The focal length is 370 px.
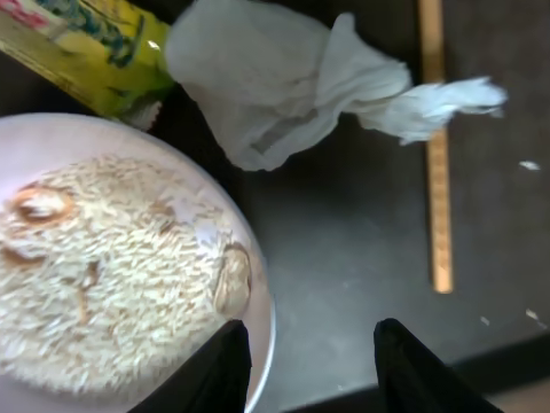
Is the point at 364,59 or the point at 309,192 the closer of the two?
the point at 364,59

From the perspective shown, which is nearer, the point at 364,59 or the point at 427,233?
the point at 364,59

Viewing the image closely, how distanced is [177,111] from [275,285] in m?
0.080

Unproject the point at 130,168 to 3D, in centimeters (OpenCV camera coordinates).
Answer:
(-5.4, -1.4, 14.5)

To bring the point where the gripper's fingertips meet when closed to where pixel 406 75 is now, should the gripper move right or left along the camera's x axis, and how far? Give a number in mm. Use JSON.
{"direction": "right", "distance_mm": 37}

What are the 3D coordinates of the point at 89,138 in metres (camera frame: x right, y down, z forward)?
(-0.063, -0.023, 0.133)

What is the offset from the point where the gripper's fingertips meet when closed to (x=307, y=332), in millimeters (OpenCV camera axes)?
(7, 21, 67)

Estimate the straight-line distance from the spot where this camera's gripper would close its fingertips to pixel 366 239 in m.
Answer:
0.069

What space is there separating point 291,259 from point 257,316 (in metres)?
0.027

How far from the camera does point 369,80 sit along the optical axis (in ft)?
0.393

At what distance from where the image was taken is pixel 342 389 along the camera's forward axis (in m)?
0.166

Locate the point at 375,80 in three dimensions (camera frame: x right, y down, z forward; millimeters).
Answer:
(33, -41, 120)

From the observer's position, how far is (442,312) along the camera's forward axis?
15.8 cm

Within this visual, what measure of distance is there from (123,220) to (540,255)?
0.174 meters

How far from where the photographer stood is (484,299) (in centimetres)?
15.6

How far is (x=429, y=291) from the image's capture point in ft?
0.514

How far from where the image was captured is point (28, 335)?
141 millimetres

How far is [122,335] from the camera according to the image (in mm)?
149

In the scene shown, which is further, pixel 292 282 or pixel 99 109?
pixel 292 282

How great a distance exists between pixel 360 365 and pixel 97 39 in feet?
0.552

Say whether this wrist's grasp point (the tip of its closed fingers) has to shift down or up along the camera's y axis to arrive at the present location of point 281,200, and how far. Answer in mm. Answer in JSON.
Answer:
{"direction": "up", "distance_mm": 36}

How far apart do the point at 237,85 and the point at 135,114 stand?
0.039 m

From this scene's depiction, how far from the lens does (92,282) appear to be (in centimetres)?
14.6

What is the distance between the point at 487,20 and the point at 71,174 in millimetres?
169

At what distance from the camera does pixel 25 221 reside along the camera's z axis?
0.141 m
